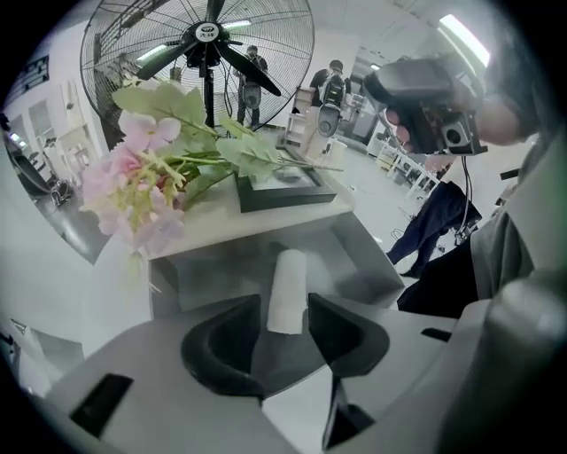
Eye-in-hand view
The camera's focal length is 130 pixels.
Q1. What depth would a depth sensor at the camera report for the spot seen at (364,259)? Use a full sentence.
A1. The distance between the camera and the spot seen at (364,259) comes out to 16.5 cm.

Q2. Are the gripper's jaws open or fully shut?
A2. Open

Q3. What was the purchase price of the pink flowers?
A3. The photo cannot show that.

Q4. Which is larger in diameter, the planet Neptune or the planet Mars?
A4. Neptune is larger in diameter than Mars.

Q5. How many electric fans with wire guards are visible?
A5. One fan

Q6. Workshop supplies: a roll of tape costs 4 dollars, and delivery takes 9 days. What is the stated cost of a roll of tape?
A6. A roll of tape costs 4 dollars.

